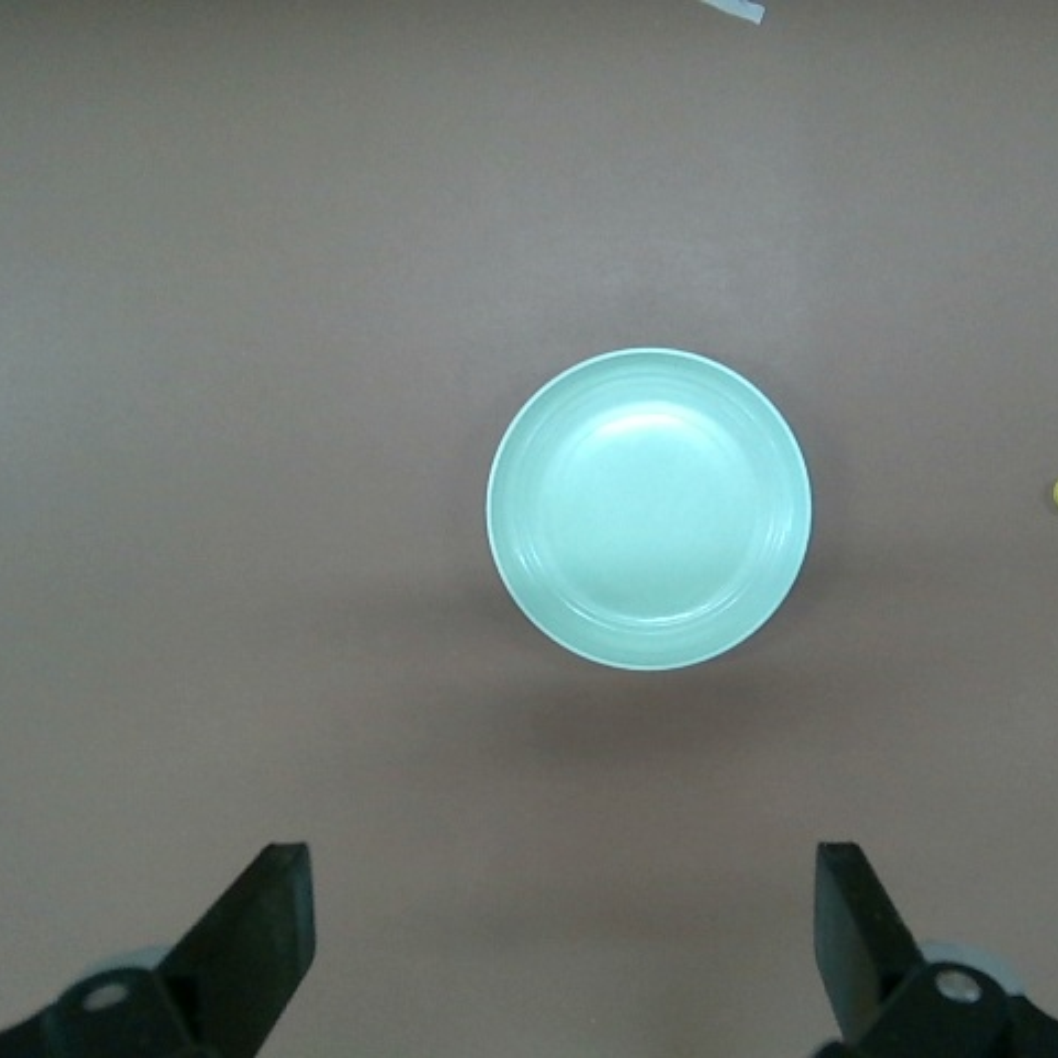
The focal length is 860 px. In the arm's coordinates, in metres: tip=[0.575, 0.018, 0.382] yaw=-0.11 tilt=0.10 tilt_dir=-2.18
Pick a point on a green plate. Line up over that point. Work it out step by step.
Green plate: pixel (649, 505)
Spot straight below the gripper: (631, 532)
Offset right in the image ≈ 0.011 m
Offset up in the image ≈ 0.016 m
Image right, in the arm's axes = (cos(yaw), sin(yaw)) = (cos(-0.11), sin(-0.11)) = (0.994, -0.110)
Image up, in the arm's axes = (-sin(yaw), cos(yaw)) = (0.110, 0.994)
Move = offset right × image right + offset up × image up = 0.011 × (0.994, -0.110) + 0.016 × (0.110, 0.994) = (0.013, 0.015) m
New position = tip + move = (0.575, 0.018) + (0.013, 0.015) = (0.588, 0.033) m
Length of the move = √(0.013² + 0.015²) = 0.01985 m
Lined up before moving (within 0.02 m)? 0.01985 < 0.02, so yes
